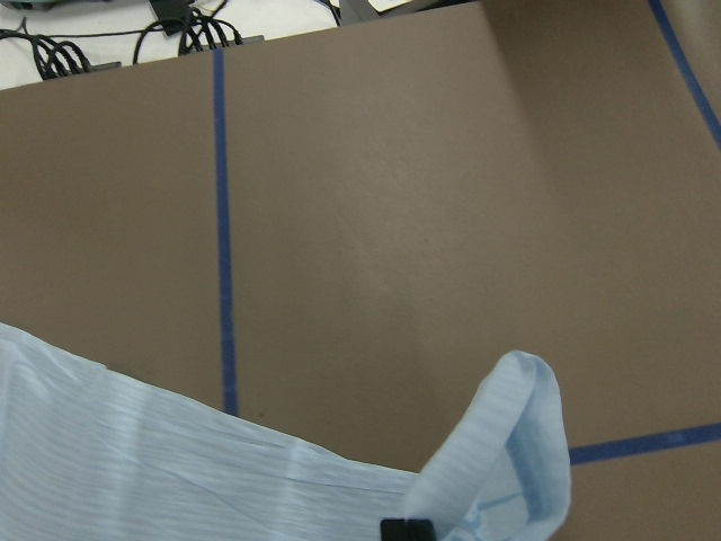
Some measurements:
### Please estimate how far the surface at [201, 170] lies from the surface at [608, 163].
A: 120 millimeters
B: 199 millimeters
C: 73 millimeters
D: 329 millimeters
D

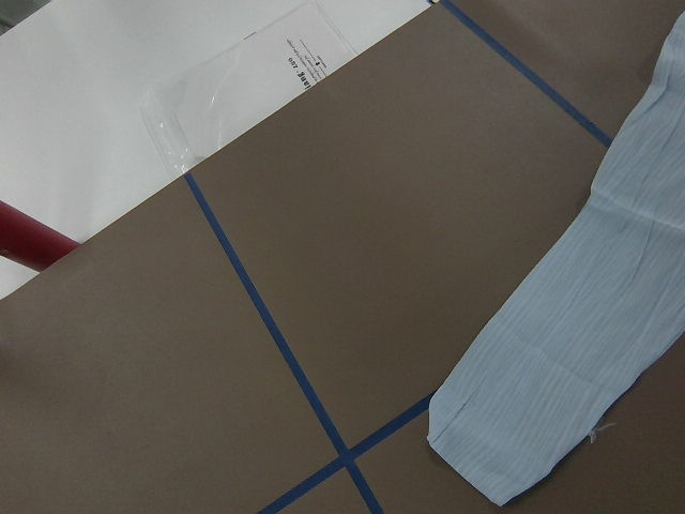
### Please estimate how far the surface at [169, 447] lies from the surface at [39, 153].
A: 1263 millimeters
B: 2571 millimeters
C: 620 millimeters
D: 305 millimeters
C

